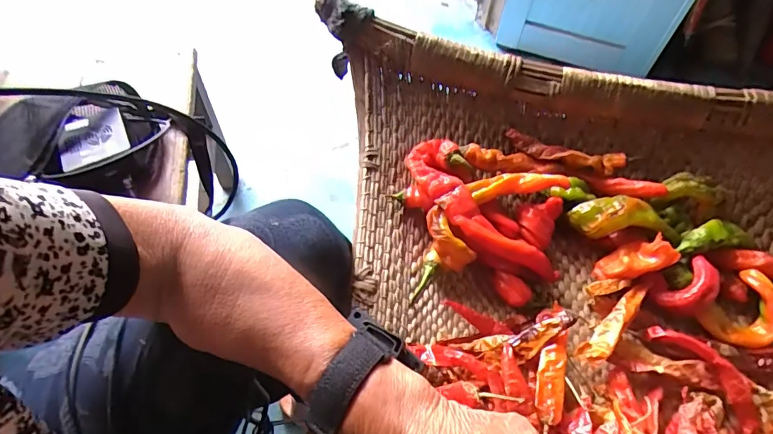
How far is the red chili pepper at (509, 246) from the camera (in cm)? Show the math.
Edge pixels: (451, 223), (551, 266)
True size ≈ 9.7 cm
Size in the image = √((551 − 451)² + (266 − 223)²) = 109 px
Focal length ≈ 450 px
Distance from the camera = focal length × true size / size in the image = 450 × 9.7 / 109 = 40.0 cm
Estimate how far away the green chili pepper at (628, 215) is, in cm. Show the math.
Edge pixels: (566, 216), (666, 221)
True size ≈ 9.4 cm
Size in the image = √((666 − 566)² + (221 − 216)²) = 100 px
Distance from the camera = focal length × true size / size in the image = 450 × 9.4 / 100 = 42.3 cm
